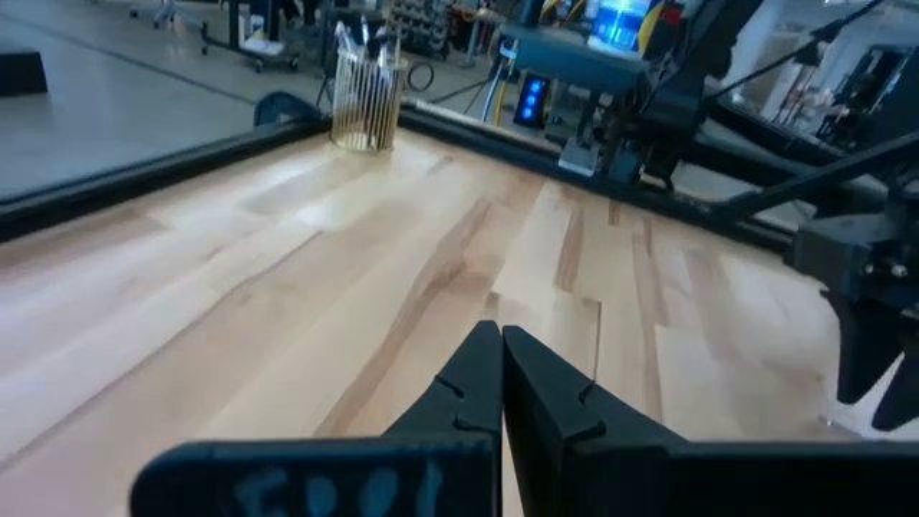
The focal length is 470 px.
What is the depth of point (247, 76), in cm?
359.8
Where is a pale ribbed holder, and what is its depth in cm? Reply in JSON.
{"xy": [368, 79], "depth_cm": 51.5}
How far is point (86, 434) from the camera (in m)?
0.19
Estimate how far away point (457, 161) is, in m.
0.60
